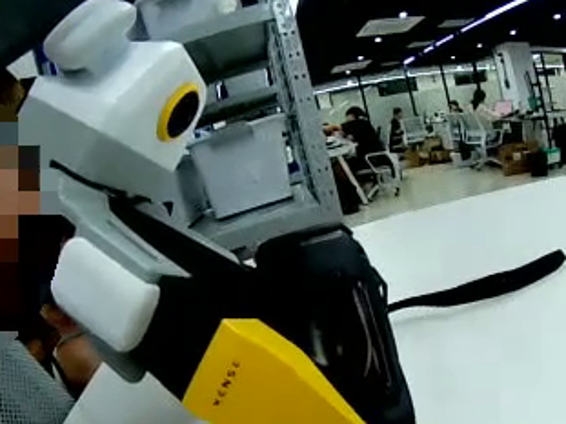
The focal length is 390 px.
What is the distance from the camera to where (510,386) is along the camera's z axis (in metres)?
0.132

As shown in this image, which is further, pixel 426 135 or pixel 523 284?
pixel 426 135

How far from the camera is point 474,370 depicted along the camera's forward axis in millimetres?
153

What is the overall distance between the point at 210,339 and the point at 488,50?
6466 millimetres

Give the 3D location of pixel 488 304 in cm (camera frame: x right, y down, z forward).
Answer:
(12.5, 5.4, 20.5)

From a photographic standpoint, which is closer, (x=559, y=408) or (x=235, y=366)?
(x=235, y=366)

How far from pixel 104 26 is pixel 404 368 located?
206 millimetres

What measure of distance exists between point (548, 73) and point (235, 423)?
6271mm

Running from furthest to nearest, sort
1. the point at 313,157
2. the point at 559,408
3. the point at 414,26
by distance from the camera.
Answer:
the point at 414,26 → the point at 313,157 → the point at 559,408

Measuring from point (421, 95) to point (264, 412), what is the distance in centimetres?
596.1

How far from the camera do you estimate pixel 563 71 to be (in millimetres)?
4495

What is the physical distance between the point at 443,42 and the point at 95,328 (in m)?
6.330

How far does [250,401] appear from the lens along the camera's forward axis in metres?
0.083

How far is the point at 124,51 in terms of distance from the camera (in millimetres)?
138

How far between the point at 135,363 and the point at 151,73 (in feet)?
0.337

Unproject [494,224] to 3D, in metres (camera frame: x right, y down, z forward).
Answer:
(0.211, 0.007, 0.348)

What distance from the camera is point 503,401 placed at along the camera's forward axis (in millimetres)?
125

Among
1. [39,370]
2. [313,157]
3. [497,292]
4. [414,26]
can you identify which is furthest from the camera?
[414,26]

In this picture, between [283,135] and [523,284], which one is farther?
[283,135]

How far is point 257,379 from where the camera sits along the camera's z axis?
0.084m

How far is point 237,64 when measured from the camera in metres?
1.342

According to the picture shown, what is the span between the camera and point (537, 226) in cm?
30.8

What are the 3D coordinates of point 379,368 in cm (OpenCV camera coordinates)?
(3.0, 4.9, 11.1)
